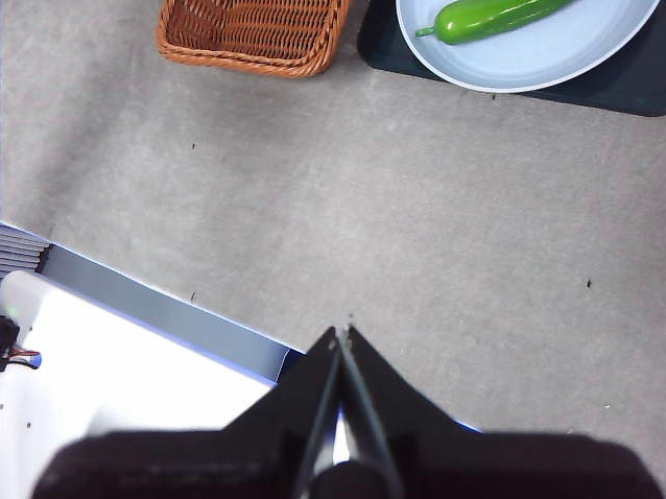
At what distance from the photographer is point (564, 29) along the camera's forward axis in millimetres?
367

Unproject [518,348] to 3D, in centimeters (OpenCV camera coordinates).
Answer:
(13.7, 7.3, 34.6)

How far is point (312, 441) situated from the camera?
8.1cm

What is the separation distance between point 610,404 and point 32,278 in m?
0.592

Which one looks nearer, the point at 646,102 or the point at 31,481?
the point at 646,102

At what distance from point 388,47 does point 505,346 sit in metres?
0.276

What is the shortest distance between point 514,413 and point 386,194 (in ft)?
0.648

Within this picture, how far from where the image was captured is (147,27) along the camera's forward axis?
21.64 inches

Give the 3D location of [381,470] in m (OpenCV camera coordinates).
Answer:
(0.008, 0.036, 0.076)

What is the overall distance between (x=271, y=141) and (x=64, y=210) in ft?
0.899

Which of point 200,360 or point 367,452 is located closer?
point 367,452

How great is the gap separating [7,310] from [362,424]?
24.19 inches

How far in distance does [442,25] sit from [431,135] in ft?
0.279

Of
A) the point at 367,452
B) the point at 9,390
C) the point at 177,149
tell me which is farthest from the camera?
the point at 9,390

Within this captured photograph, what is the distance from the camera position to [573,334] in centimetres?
33.4

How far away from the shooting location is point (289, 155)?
44.9cm

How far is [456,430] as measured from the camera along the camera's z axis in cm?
8.0

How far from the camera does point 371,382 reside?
9.6 centimetres

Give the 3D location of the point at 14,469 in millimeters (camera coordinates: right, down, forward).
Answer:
(-352, 243, 524)

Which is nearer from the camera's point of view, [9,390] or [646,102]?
[646,102]

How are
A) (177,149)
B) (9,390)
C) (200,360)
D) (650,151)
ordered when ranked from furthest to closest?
(9,390), (177,149), (200,360), (650,151)

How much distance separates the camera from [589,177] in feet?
1.142

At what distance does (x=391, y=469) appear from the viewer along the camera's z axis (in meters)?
0.070
